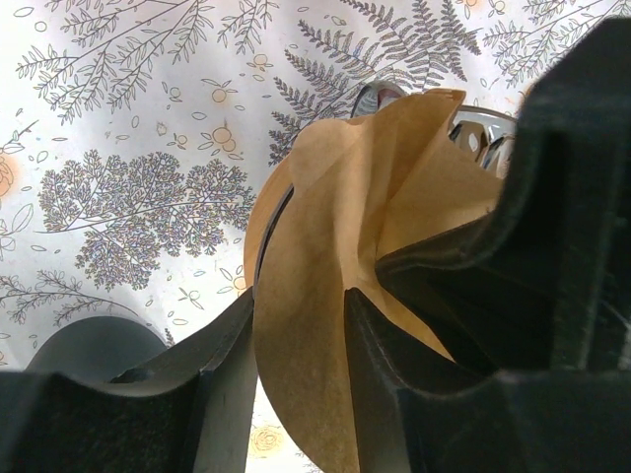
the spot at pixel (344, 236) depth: 13.9 cm
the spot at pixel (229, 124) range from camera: 26.5 cm
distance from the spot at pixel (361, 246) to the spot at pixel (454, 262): 5.3 cm
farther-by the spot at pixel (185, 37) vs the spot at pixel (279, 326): 12.4 cm
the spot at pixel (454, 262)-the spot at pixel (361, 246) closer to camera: the spot at pixel (454, 262)
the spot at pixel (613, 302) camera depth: 5.6 cm
